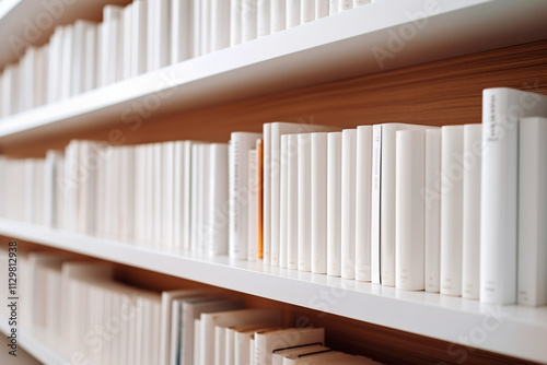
1. Roughly how long would you say the thick white book near x=470, y=212 is? Measure in inches. Round it.
8 in.
